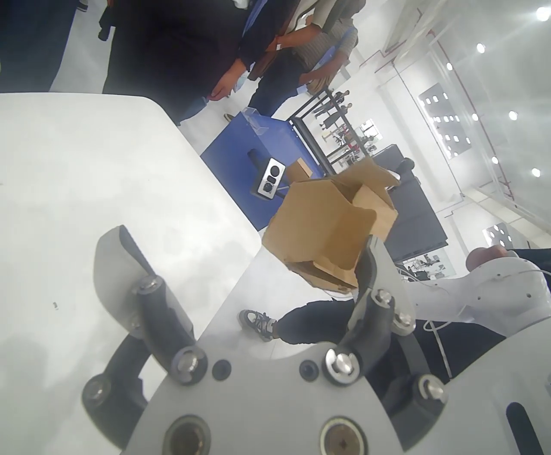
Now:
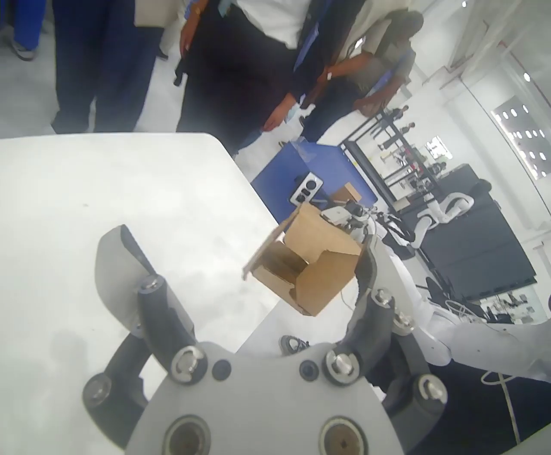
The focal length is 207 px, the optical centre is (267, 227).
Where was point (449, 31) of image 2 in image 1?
[386, 15]
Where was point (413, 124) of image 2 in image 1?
[350, 104]
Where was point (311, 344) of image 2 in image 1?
[270, 317]
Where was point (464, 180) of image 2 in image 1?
[392, 159]
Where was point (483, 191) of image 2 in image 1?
[407, 168]
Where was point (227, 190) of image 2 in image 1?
[175, 164]
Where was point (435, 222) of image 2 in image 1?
hidden
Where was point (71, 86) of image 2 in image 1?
out of view
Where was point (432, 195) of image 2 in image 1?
hidden
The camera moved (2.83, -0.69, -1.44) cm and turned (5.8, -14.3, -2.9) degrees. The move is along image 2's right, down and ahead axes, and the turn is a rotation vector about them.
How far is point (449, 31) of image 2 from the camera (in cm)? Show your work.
Same point in image 1: (386, 15)
Lens distortion: too large to triangulate
Depth ~ 416.8 cm
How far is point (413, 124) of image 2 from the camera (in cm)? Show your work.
Same point in image 1: (350, 104)
Lens distortion: too large to triangulate
Depth ~ 522.9 cm
